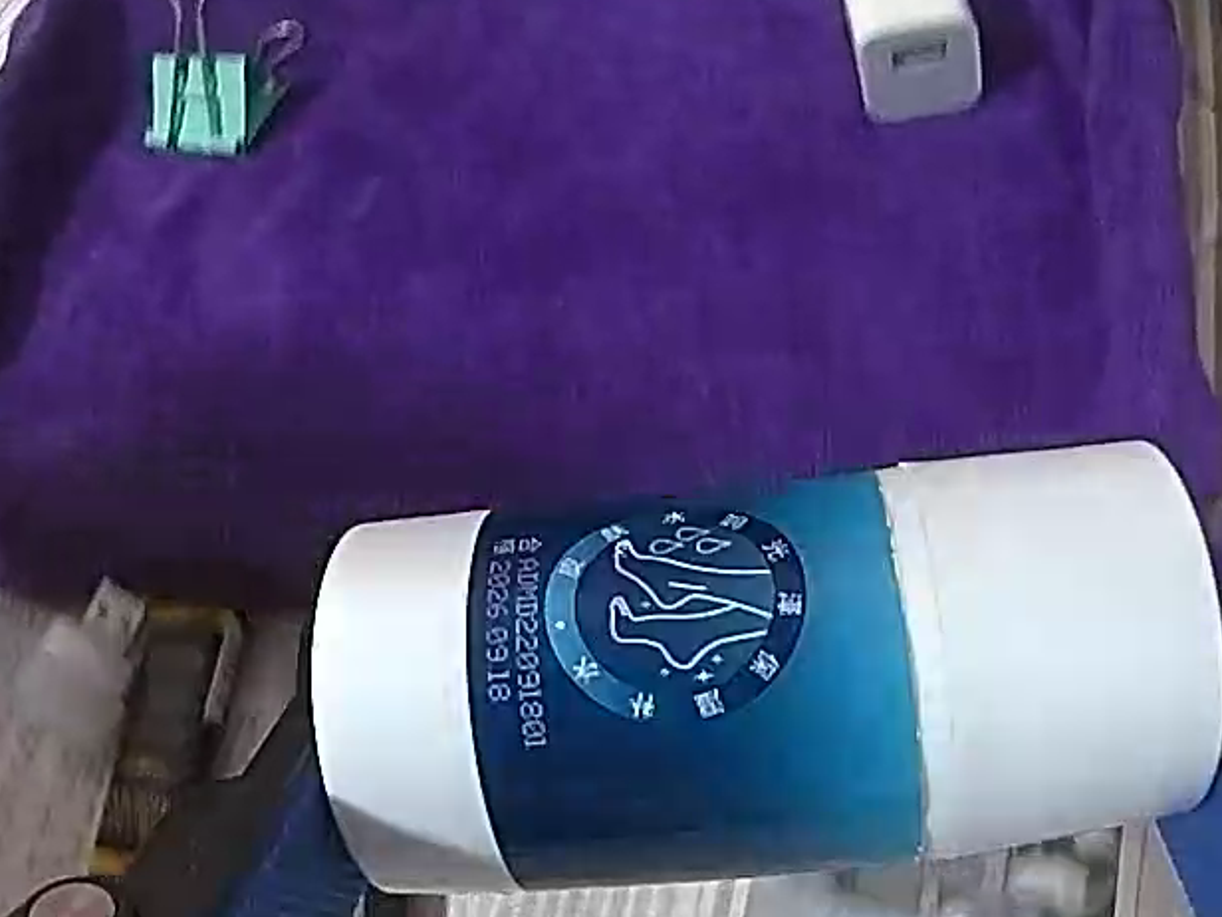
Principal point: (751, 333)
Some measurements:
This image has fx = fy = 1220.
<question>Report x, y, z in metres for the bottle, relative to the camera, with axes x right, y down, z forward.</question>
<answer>[0.010, 0.024, 0.093]</answer>
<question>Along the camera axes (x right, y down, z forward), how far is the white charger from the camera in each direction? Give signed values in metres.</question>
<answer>[0.028, -0.077, 0.262]</answer>
